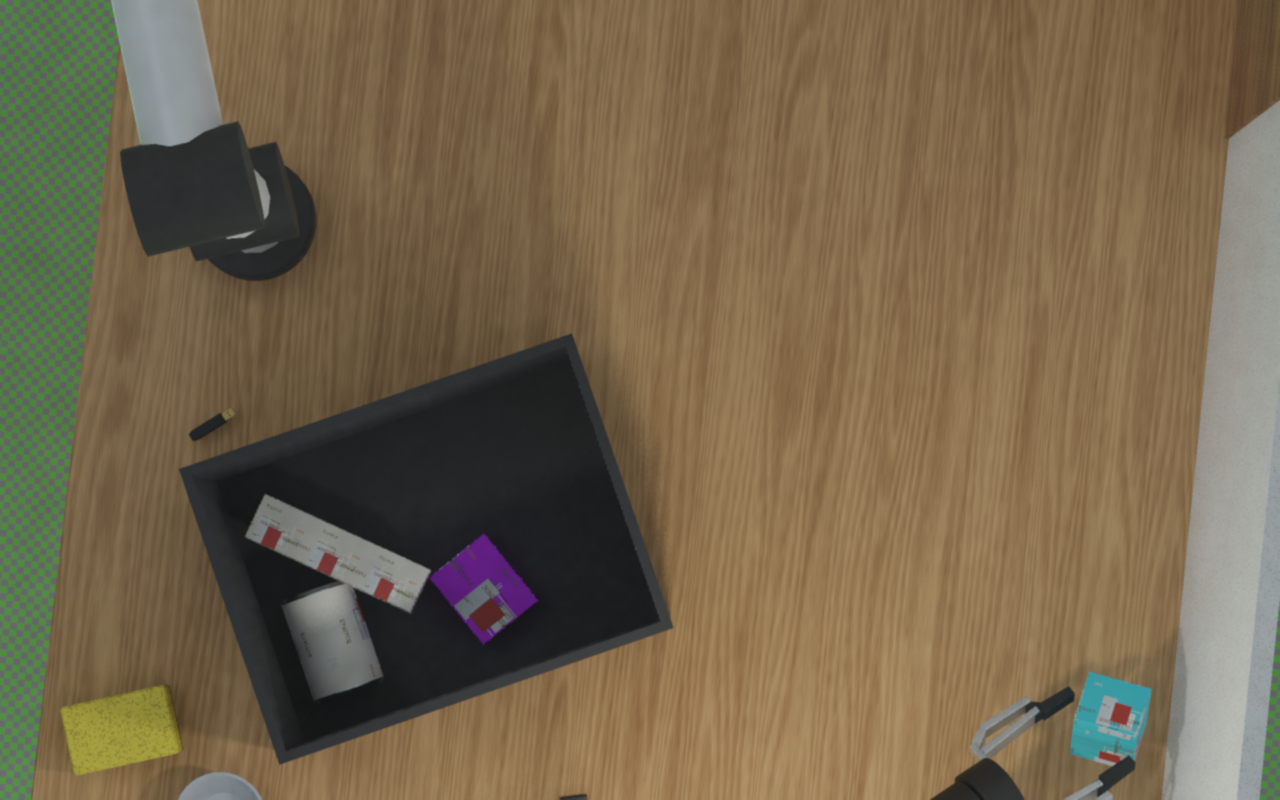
Q1. Can you estimate how far the plug seen at (211,425) is from pixel (1105,700)?
A1. 3.1 ft.

Q2. Can you estimate how far the box seen at (1109,719) is from the can seen at (332,641)?
A2. 2.5 ft.

Q3. Can you estimate how far pixel (16,330) is from pixel (59,635)?
A3. 2.3 ft.

Q4. Can you estimate how far pixel (253,129) is from pixel (525,505)?
A4. 1.6 ft.

Q5. Can you estimate how far pixel (227,102) is from pixel (304,118)?
A5. 0.3 ft.

Q6. What's the distance from my viewpoint to the plug seen at (211,425)?
A6. 12.7 ft.

Q7. In this image, is the box seen at (1109,719) over 27 ft away from the camera?
A7. No.

